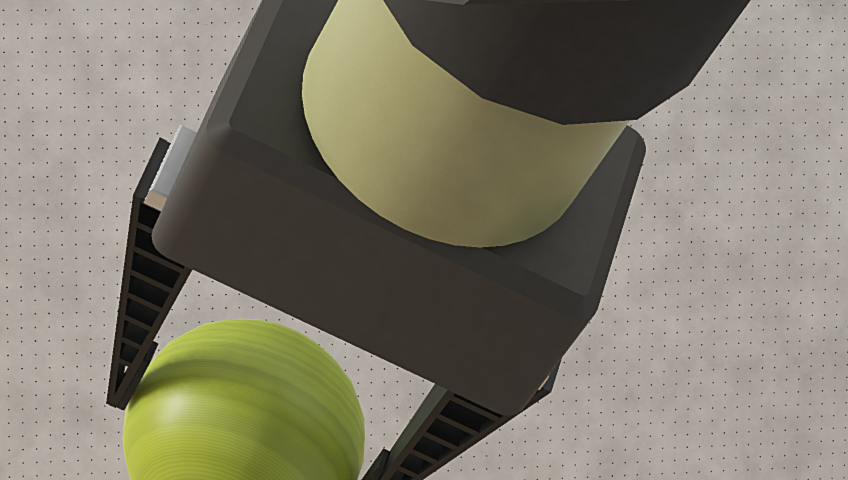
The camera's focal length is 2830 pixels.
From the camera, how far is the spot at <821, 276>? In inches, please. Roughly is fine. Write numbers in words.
one hundred fourteen inches
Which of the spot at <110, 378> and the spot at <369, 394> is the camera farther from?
the spot at <369, 394>
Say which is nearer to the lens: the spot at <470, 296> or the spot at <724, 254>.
the spot at <470, 296>
